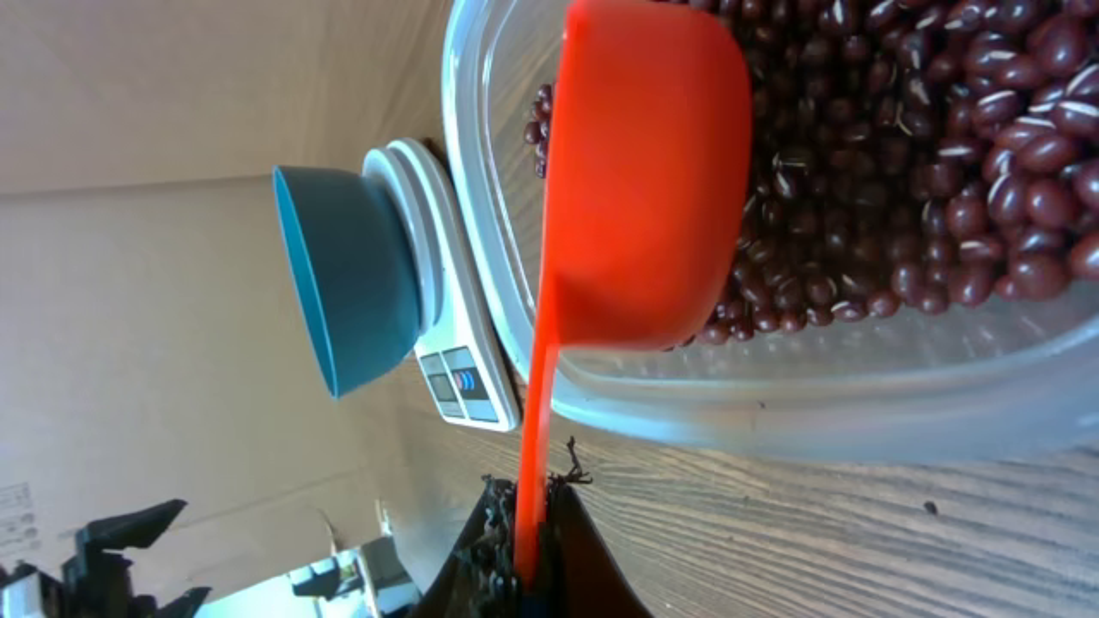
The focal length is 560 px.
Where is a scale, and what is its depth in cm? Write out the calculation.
Pixel: (459, 357)
Edges: (394, 141), (481, 428)
Size in the image = √((481 - 394)² + (428 - 141)²) = 300 px
Physical size ≈ 21.3 cm
Depth = focal length · physical size / size in the image = 560 · 21.3 / 300 = 39.8 cm
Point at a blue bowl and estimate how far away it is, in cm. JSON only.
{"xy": [349, 251], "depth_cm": 33.4}
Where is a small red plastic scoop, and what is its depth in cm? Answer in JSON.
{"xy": [649, 145], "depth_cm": 8.6}
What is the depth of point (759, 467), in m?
0.19
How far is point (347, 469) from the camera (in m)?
1.13
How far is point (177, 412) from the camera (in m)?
0.99
